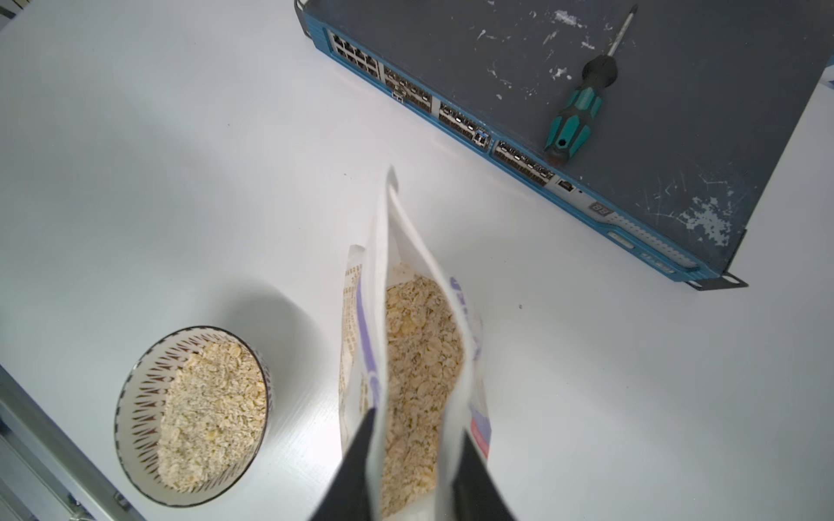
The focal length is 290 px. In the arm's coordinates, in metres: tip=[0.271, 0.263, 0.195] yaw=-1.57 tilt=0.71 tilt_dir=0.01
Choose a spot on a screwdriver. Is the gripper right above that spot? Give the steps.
Screwdriver: at (569, 134)
Going straight down, the gripper lands at: (412, 366)
Offset right in the image ≈ 0.121 m
Offset up in the image ≈ 0.170 m
Image right, in the arm's axes = (cos(yaw), sin(yaw)) = (cos(-1.57), sin(-1.57)) = (0.001, -1.000)
Image up, in the arm's axes = (-sin(yaw), cos(yaw)) = (1.000, 0.001)
Move = offset right * image right + offset up * image up = 0.121 * (0.001, -1.000) + 0.170 * (1.000, 0.001) = (0.170, -0.121) m
New position = tip + move = (0.271, 0.263) + (0.170, -0.121) = (0.441, 0.142) m
Length of the move = sqrt(0.170^2 + (-0.121)^2) = 0.209 m
Lined up (within 0.02 m)? 0.209 >= 0.02, so no
